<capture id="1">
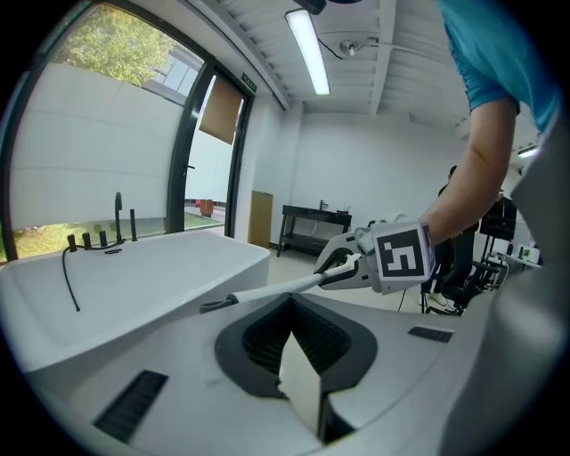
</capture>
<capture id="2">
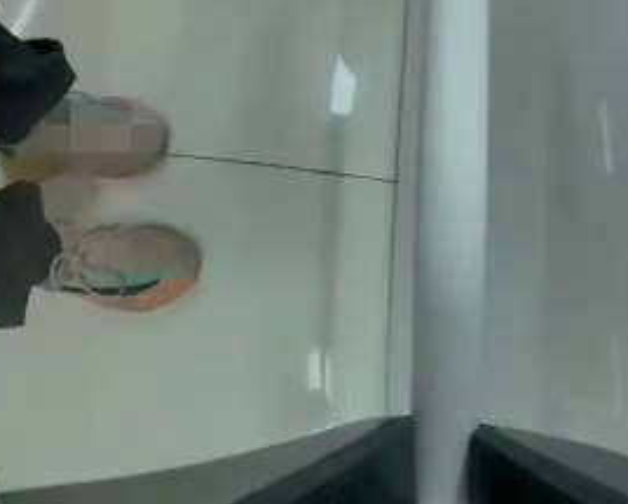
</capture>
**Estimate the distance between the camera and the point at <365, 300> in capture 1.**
123 cm

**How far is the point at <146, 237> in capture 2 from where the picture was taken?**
49 cm

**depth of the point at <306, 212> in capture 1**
193 cm

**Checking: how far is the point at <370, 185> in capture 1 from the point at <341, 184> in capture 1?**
48 cm

